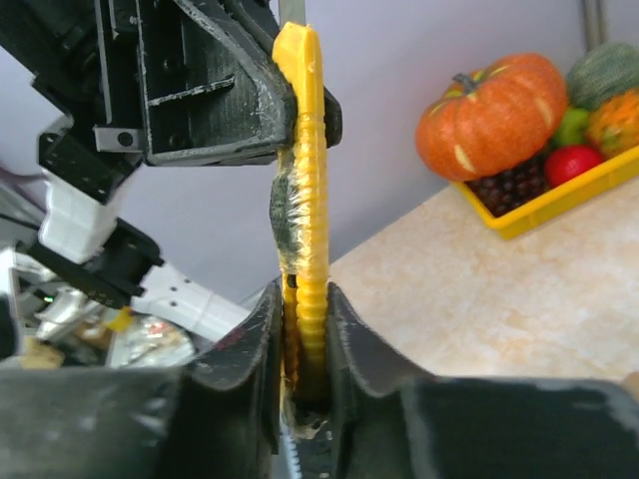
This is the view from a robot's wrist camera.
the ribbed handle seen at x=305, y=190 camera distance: 11.7 centimetres
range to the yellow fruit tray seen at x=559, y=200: 58.7 centimetres
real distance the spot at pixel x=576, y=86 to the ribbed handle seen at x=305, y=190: 72.0 centimetres
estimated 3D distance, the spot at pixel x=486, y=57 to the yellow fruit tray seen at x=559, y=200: 31.6 centimetres
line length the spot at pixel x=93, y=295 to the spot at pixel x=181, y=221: 30.8 centimetres
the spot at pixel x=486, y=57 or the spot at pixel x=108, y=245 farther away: the spot at pixel x=486, y=57
